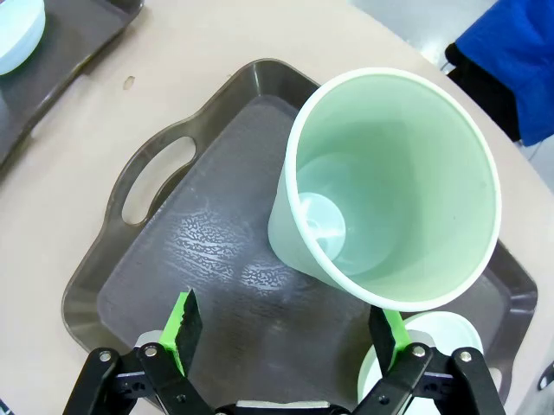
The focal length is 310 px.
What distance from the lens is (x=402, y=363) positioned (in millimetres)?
87

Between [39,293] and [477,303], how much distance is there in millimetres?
424

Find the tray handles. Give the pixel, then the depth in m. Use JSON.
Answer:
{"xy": [156, 178], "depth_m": 0.252}

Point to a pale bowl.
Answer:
(437, 333)

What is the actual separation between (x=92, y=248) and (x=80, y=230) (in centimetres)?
4.0

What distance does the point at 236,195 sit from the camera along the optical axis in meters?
0.254

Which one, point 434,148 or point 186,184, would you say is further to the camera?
point 186,184

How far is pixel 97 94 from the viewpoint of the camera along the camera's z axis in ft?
0.842

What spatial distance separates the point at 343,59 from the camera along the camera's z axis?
11.64 inches

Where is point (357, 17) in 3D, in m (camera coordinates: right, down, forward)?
(0.093, -0.227, 0.310)

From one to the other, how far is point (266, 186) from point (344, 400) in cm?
19.9

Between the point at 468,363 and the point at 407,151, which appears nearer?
the point at 468,363

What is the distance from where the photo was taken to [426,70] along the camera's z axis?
0.310 m

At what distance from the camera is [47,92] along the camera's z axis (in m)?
0.246

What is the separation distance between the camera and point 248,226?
25.1 centimetres

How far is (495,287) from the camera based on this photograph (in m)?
0.274

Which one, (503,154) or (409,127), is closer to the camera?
(409,127)

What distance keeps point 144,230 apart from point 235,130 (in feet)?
0.372

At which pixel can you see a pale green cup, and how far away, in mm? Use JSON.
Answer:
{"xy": [389, 189], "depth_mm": 177}

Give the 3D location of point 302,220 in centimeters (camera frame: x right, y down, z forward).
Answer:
(0.7, 0.3, 9.2)
